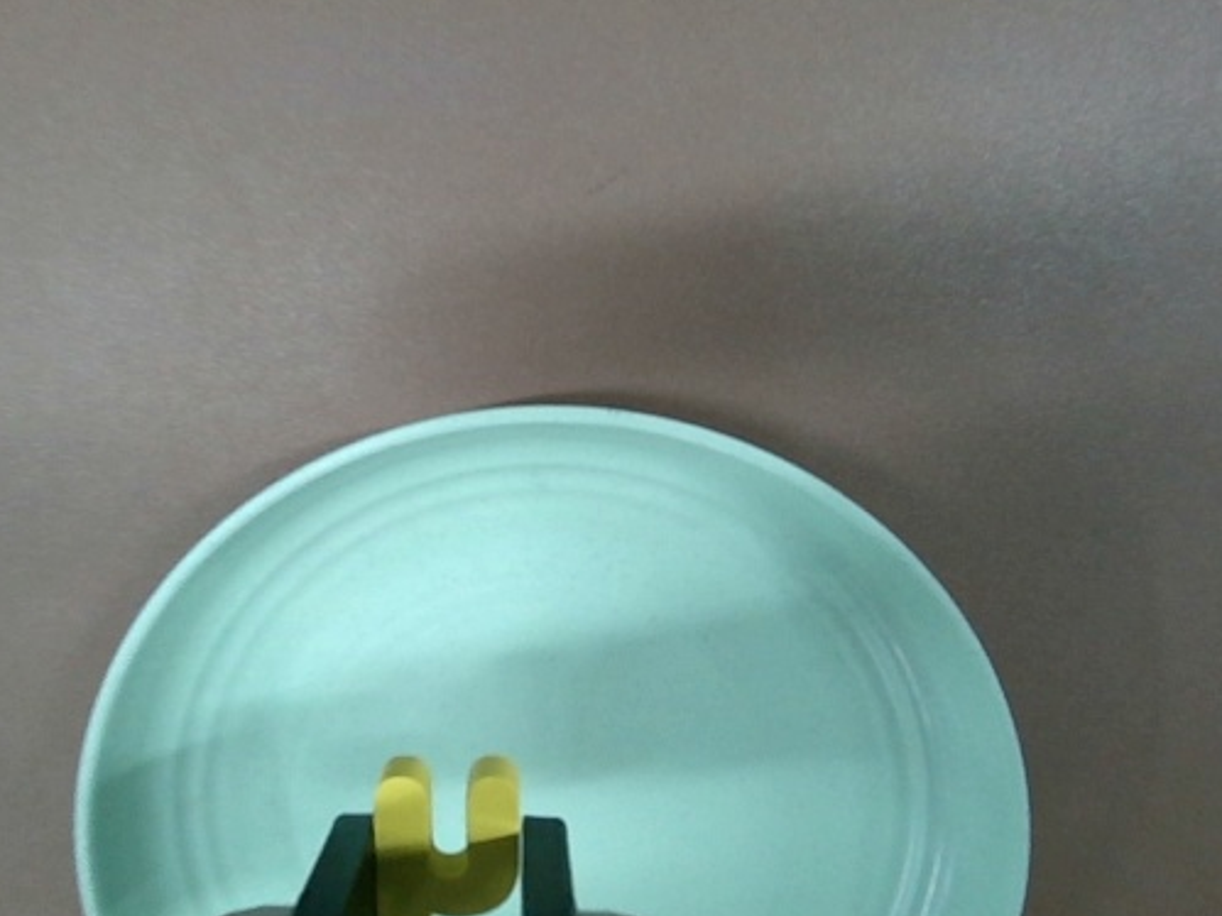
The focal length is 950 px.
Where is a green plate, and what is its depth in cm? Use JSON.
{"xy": [726, 679], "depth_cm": 21.0}
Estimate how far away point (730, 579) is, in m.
0.20
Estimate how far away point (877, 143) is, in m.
0.19
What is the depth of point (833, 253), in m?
0.20
